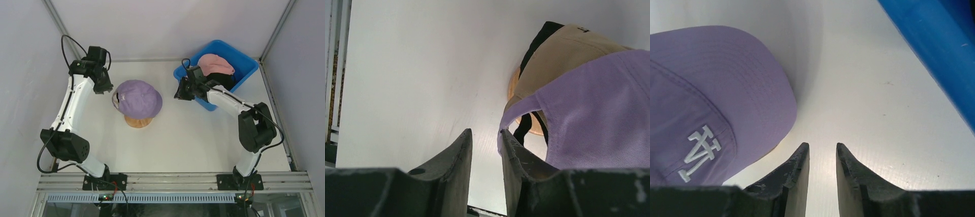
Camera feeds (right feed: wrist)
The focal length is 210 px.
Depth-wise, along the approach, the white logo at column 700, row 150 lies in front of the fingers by 1.0 centimeters.
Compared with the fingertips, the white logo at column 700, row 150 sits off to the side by 9.9 centimeters left.
